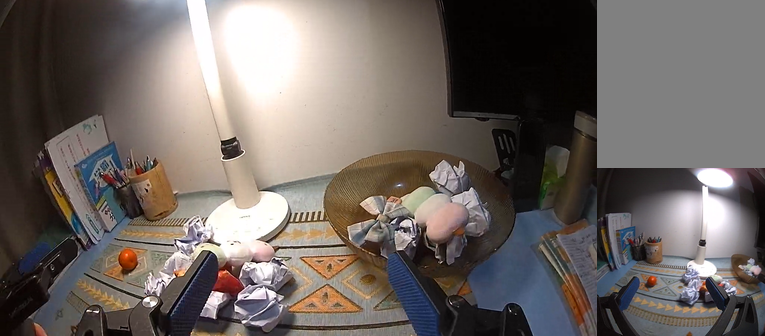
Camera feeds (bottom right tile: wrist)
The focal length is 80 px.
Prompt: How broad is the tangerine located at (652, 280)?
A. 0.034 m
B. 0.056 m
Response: A

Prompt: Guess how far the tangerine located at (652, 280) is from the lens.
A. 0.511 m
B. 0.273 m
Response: B

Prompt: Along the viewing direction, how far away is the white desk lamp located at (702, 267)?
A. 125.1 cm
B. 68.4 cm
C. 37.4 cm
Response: C

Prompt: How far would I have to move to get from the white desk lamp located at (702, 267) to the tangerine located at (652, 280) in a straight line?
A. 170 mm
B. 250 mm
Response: B

